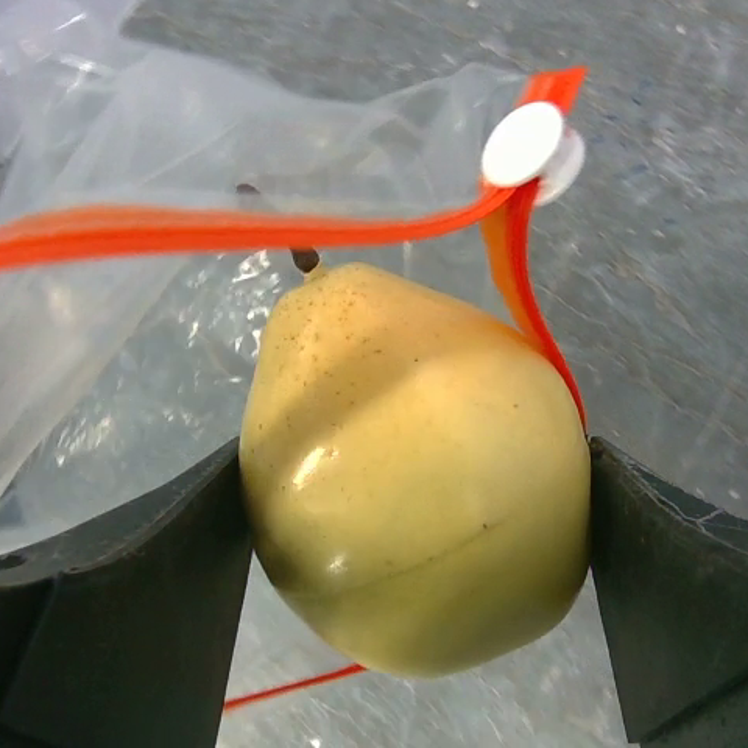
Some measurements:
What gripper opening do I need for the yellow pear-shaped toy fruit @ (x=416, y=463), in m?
0.067 m

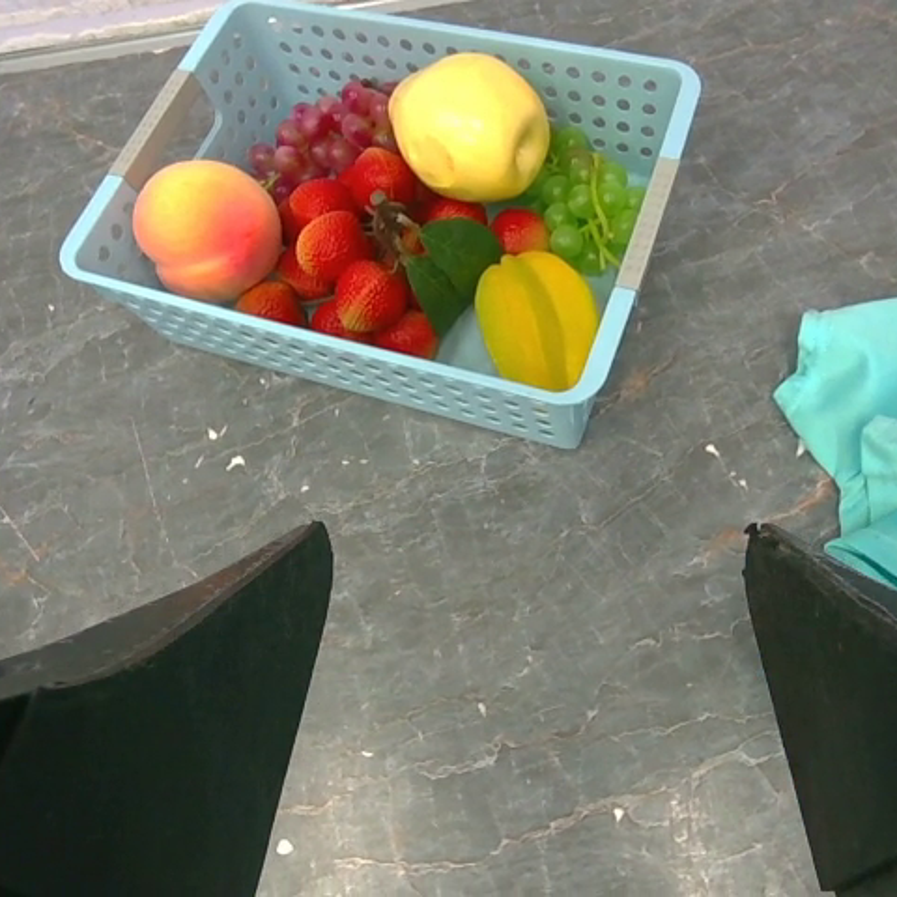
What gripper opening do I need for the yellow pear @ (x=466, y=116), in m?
0.077 m

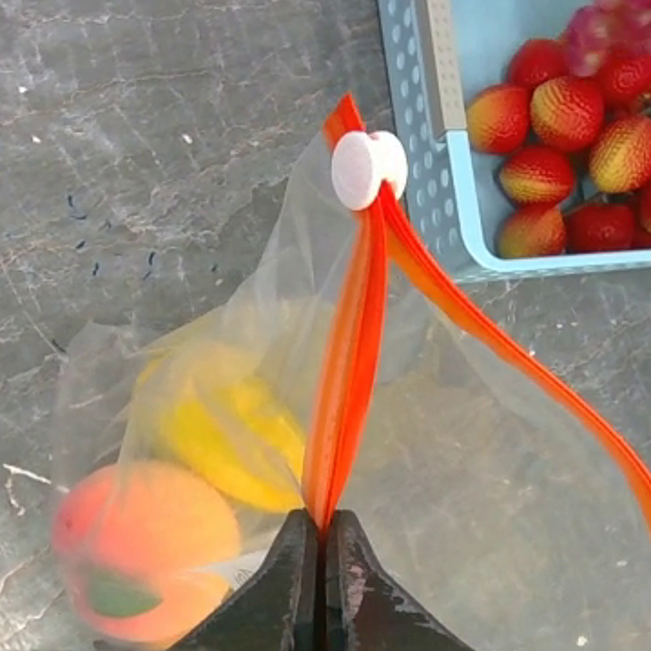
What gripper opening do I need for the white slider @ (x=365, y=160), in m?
0.017 m

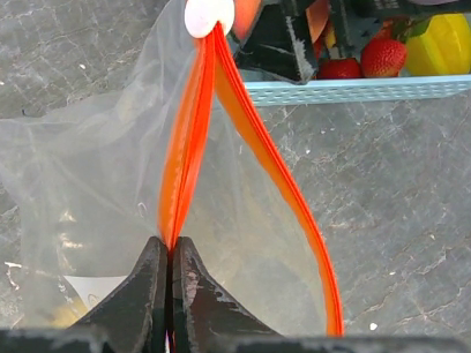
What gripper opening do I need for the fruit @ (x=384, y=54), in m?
0.038 m

